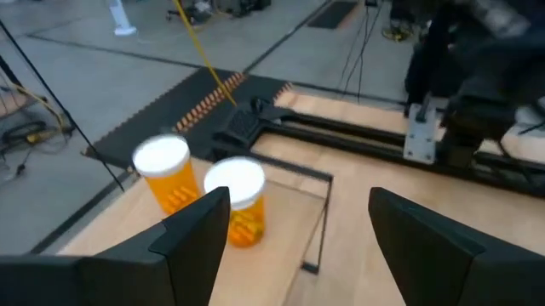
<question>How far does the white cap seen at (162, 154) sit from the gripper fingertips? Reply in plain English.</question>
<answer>Roughly 15.8cm.</answer>
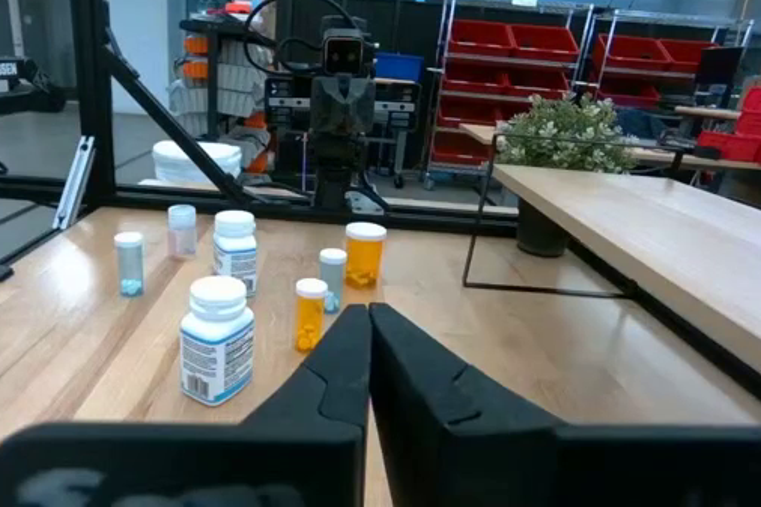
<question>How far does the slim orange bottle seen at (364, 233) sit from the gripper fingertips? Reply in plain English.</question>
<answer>Roughly 42.7cm.</answer>
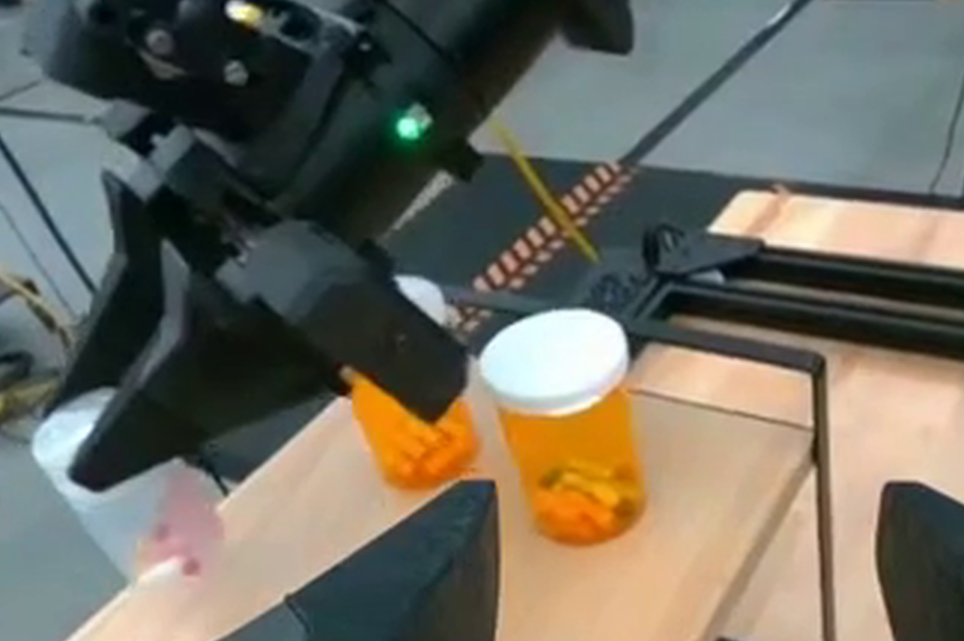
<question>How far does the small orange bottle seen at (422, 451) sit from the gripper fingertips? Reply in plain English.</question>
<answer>Roughly 24.8cm.</answer>
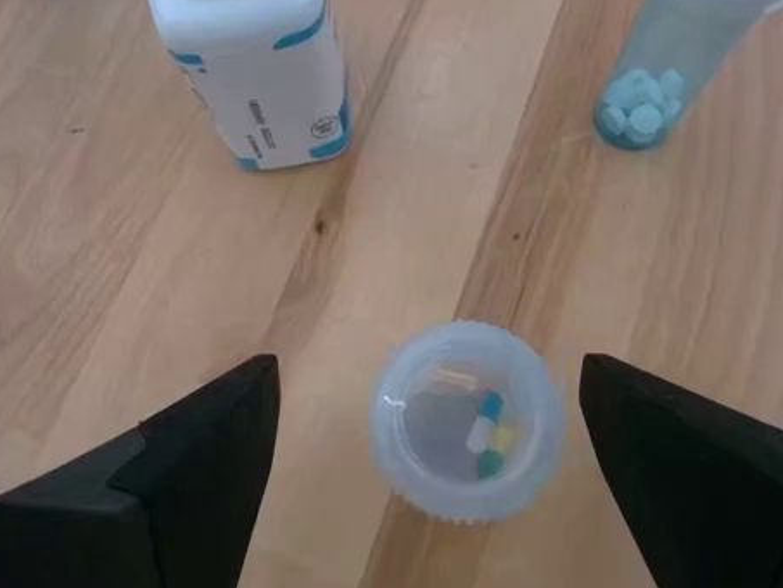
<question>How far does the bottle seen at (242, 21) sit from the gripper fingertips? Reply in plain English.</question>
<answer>Roughly 7.9cm.</answer>
